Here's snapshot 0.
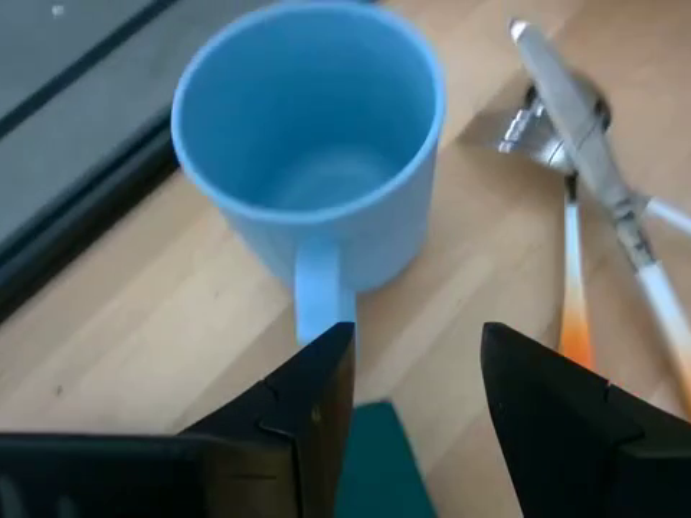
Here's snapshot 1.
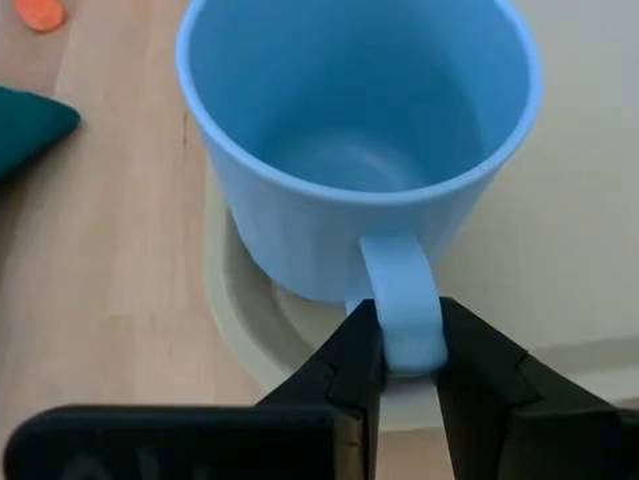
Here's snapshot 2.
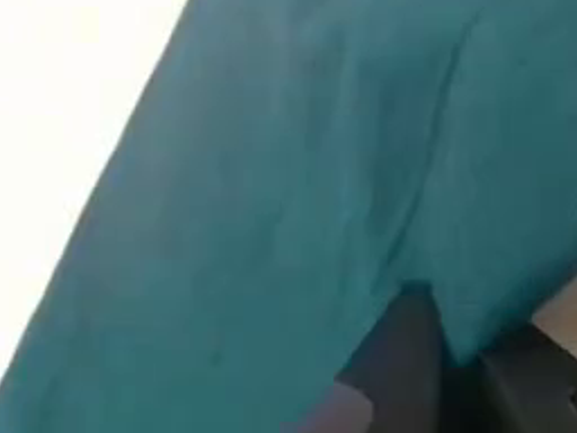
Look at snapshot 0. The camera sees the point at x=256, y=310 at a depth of 8.4in.
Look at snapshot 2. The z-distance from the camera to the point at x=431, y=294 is 3.7in.
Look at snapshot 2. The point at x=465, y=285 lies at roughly 3.8in from the camera.
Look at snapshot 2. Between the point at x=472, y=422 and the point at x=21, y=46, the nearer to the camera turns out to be the point at x=472, y=422.
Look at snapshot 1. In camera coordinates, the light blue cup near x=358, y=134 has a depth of 6.9in.
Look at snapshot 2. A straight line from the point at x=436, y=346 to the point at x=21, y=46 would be 7.5in long.
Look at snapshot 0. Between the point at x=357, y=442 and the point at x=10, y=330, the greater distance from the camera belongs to the point at x=10, y=330.
